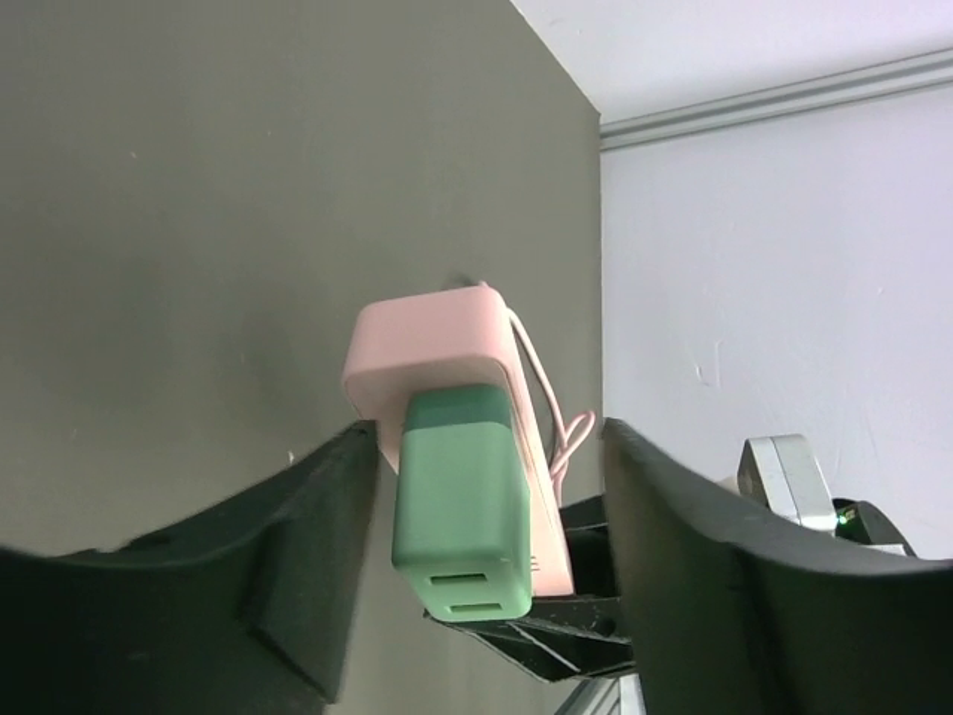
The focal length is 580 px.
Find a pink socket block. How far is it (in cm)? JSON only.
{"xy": [448, 338], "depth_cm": 14.2}
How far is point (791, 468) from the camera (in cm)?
22.9
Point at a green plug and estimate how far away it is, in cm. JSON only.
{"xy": [462, 517], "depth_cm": 12.2}
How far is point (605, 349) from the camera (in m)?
0.812
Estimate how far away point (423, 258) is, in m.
0.414
